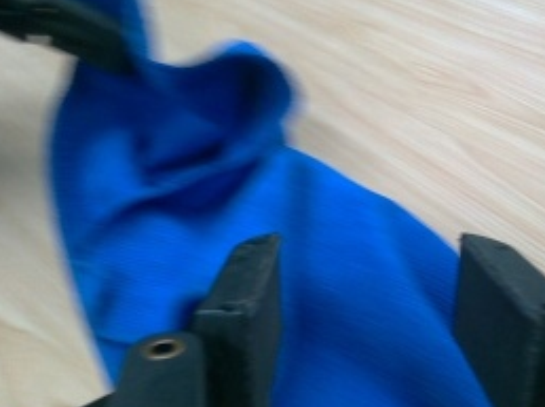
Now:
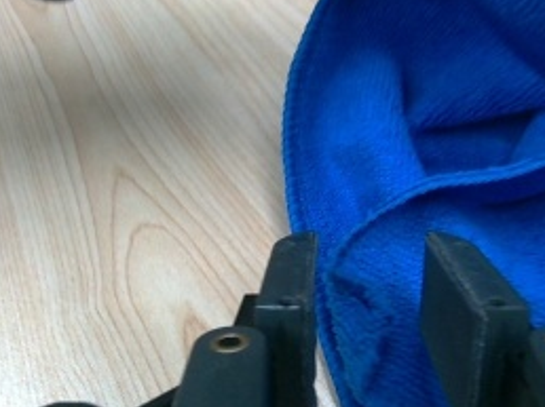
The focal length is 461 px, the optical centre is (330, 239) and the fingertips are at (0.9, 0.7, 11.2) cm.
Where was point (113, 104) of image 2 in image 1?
out of view
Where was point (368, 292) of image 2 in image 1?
[89, 268]
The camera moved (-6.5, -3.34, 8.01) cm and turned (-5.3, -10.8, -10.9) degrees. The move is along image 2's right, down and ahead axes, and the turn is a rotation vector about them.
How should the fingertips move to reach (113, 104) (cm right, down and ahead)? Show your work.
Match in image 1: out of view, so can't triangulate
Depth ≈ 20.0 cm
Right of the camera = (x - centre x) · depth / focal length = (113 - 330) · 20.0 / 461 = -9.4 cm
Down from the camera = (y - centre y) · depth / focal length = (104 - 239) · 20.0 / 461 = -5.9 cm
From the fingertips = (right, down, depth) - fingertips = (-9.4, -5.9, 20.0) - (0.9, 0.7, 11.2) = (-10.3, -6.6, 8.8) cm
Would the fingertips close on that exact spot? no
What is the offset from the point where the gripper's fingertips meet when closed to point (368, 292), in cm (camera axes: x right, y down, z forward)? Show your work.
Match in image 1: (89, 268)
Lens distortion: small
Without the rotation = (89, 268) rotated by (5.3, 10.8, 10.9) degrees = (193, 190)
Parallax in x = 193 - 368 = -175 px
Pixels from centre = 193 - 330 = -137 px
Depth = (focal length · move right - pixels from centre · move ahead) / parallax = (461 · (-6.5) - (-137) · 8.01) / (-175) = (-2996.5 - (-1097.37)) / (-175) = -1899.13 / (-175) = 10.9 cm
Right of the camera = (x - centre x) · depth / focal length = (368 - 330) · 10.9 / 461 = 0.9 cm
Down from the camera = (y - centre y) · depth / focal length = (292 - 239) · 10.9 / 461 = 1.3 cm
From the fingertips = (right, down, depth) - fingertips = (0.9, 1.3, 10.9) - (0.9, 0.7, 11.2) = (0.0, 0.6, -0.3) cm
Would the fingertips close on that exact spot? yes
